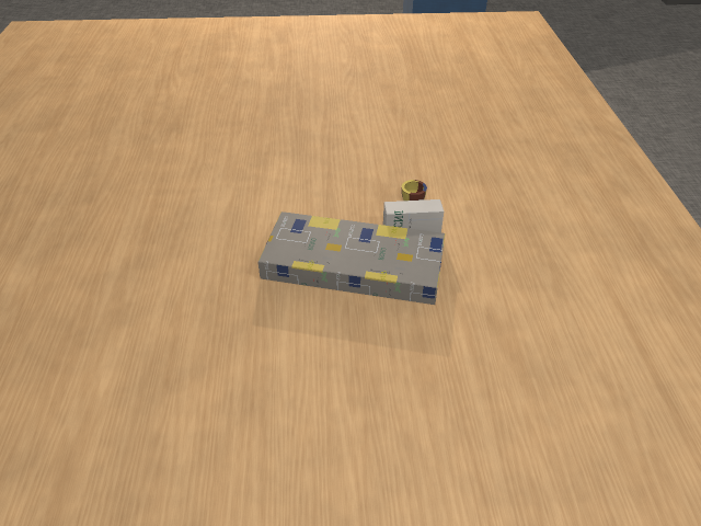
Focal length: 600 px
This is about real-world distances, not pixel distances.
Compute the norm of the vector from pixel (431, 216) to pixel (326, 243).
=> Around 13.5 cm
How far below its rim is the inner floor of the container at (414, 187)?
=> Around 1.3 cm
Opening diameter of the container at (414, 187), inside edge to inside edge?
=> Around 2.6 cm
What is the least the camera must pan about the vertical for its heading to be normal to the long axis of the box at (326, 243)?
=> Around 12°
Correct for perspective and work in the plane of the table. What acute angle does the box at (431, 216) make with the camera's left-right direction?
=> Around 5°
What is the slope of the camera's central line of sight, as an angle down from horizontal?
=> Around 43°
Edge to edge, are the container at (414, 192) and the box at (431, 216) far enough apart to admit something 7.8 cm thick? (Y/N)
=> N
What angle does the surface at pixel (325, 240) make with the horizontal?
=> Around 0°
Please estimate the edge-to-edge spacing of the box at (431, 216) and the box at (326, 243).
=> Around 0.6 cm
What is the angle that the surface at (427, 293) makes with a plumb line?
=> Around 0°
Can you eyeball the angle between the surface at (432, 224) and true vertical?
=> Around 0°
